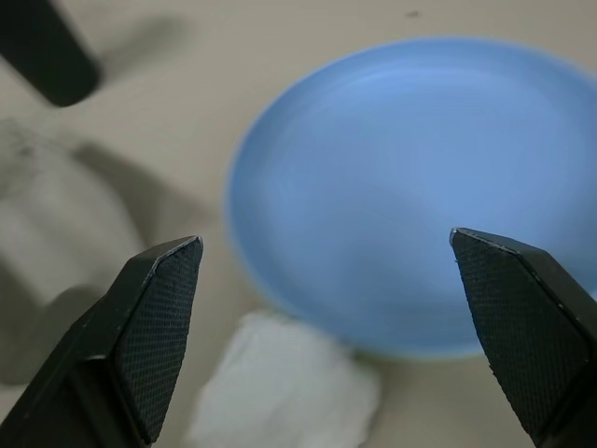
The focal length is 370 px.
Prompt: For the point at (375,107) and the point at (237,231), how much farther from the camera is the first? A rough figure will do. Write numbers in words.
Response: Four centimetres

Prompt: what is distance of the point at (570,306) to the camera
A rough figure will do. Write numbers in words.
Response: Six centimetres

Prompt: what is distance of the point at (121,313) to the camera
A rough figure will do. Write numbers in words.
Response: Six centimetres

